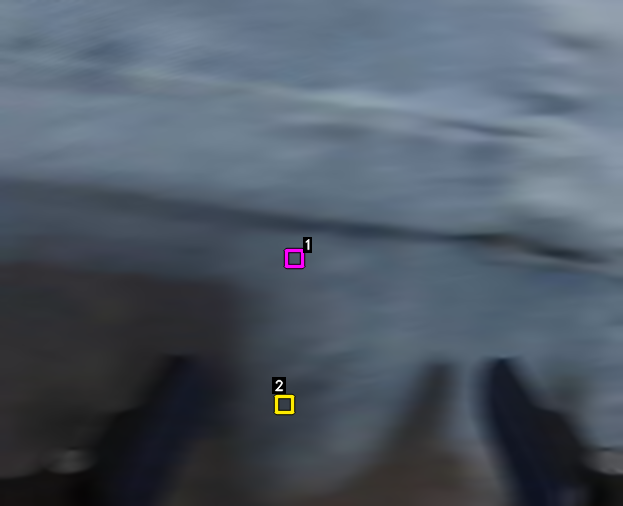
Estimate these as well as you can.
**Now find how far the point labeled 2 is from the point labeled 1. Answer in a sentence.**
Taking depth into account, the point labeled 1 and the point labeled 2 are 0.044 m apart.

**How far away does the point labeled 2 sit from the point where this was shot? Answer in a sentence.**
The point labeled 2 has a depth from the camera of 0.143 m.

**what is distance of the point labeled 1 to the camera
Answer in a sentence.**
As far as I can tell, the point labeled 1 is 0.139 m from the camera.

